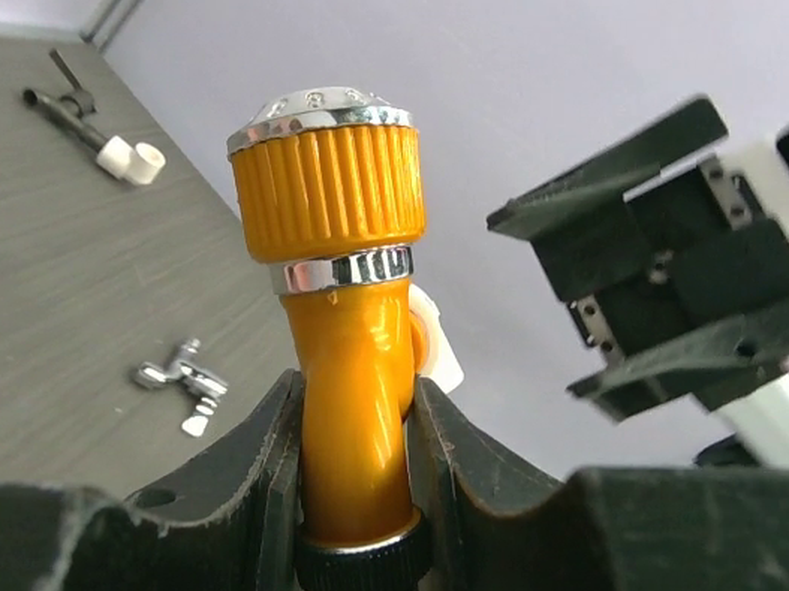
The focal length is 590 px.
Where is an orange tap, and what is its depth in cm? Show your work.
Position in the image: (324, 162)
Edge pixels: (312, 90), (398, 532)
Size in the image = sqrt((398 - 312)**2 + (532 - 90)**2) = 450 px
Real size ~ 8.4 cm
Depth = focal length * real size / size in the image = 590 * 8.4 / 450 = 11.0 cm
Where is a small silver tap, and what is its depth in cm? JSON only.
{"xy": [181, 368], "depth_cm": 54.3}
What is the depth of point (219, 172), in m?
0.829
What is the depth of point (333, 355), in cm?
11.1
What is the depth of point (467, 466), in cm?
8.6
